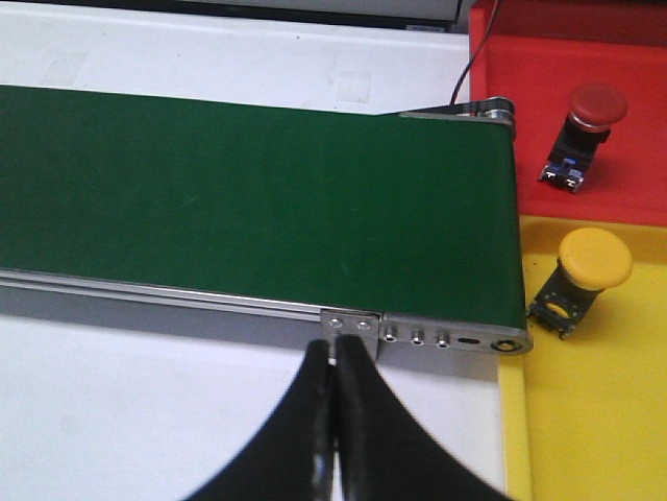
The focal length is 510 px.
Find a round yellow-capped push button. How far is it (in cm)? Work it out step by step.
Position in the image: (596, 260)
Endpoints: (560, 258), (632, 258)
Apparent size = 632 - 560 = 72 px
Real size ≈ 3.8 cm
Distance = focal length × real size / apparent size = 510 × 3.8 / 72 = 26.9 cm
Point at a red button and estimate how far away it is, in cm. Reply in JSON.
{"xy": [598, 104], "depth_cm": 34.7}
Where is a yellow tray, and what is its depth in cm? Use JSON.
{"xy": [585, 399], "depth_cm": 31.8}
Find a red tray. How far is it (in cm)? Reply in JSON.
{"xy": [528, 68], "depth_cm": 48.3}
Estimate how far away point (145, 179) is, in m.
0.332
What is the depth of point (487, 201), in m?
0.315
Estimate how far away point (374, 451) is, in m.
0.072
